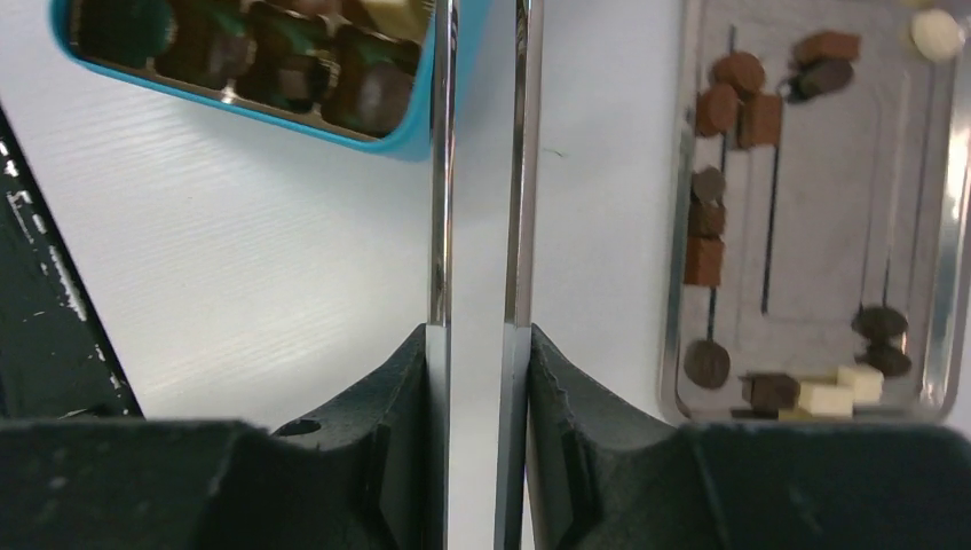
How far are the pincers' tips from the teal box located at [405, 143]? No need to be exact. about 10 cm
